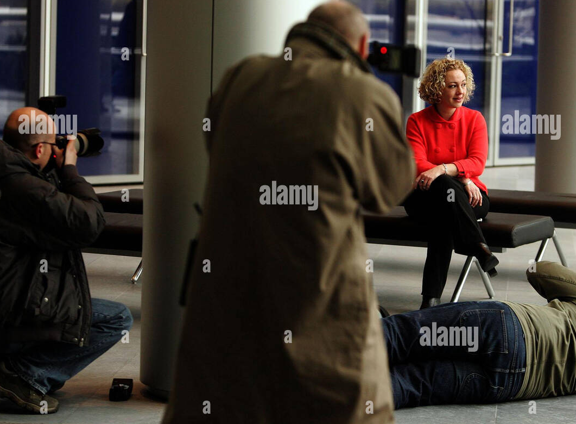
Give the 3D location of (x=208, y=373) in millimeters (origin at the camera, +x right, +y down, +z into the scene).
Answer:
(-178, 360, 2200)

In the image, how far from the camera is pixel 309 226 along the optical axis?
208 centimetres

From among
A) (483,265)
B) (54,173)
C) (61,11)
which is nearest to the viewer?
(54,173)

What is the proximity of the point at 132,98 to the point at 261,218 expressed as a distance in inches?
362

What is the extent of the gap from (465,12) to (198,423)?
1242cm

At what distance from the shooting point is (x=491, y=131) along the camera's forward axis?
14165 millimetres

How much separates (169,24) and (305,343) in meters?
1.91

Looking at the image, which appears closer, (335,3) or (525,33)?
(335,3)

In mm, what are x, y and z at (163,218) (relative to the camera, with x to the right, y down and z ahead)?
(-476, 26, 3776)

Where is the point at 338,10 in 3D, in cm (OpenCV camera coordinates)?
(11, -45, 221)

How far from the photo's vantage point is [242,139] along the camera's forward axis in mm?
2121

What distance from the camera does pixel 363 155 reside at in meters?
2.05

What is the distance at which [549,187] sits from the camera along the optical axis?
32.0ft

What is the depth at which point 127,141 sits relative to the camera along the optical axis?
11095mm

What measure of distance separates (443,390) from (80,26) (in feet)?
24.9

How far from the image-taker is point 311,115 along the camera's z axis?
6.69 feet

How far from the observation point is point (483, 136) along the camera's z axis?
18.4ft

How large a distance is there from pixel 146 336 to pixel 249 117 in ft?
6.49

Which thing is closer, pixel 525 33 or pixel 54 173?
pixel 54 173

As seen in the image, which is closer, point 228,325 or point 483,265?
point 228,325

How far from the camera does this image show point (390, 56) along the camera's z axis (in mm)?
2453

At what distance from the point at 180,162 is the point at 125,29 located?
7458 millimetres

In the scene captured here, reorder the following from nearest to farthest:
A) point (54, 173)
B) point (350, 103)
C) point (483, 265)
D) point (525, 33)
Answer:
point (350, 103) < point (54, 173) < point (483, 265) < point (525, 33)
